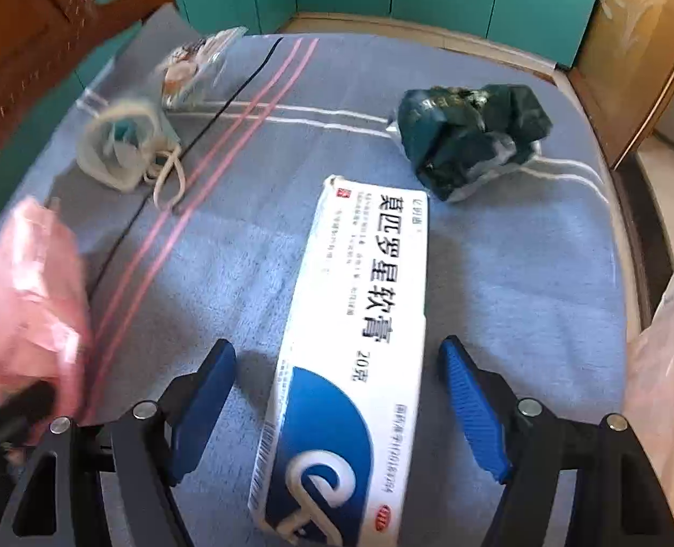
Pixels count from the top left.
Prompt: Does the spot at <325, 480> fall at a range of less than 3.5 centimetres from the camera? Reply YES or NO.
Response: NO

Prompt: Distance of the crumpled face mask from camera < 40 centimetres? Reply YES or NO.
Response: YES

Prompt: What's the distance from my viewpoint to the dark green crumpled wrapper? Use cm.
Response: About 11.3 centimetres.

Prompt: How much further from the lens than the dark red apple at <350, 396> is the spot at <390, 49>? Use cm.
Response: I can't spot any dark red apple.

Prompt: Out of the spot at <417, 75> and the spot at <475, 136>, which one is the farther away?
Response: The spot at <417, 75> sits farther back.

